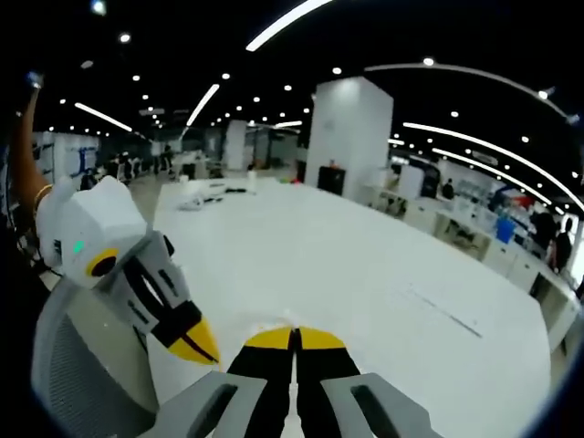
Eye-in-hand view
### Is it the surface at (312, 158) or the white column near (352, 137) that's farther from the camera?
surface at (312, 158)

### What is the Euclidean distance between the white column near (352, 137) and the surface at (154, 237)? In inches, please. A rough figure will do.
106

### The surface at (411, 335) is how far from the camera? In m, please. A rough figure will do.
0.29

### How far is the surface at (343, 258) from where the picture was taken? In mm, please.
547

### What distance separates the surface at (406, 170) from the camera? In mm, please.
1963

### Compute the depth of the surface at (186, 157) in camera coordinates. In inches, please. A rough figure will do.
154

